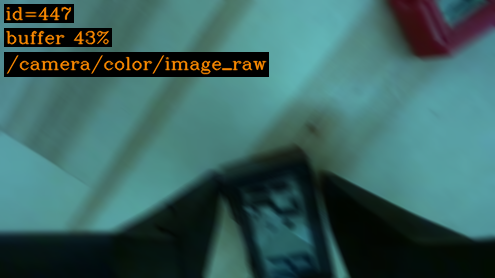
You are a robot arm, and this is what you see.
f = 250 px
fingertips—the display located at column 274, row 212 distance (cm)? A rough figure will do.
Roughly 3 centimetres
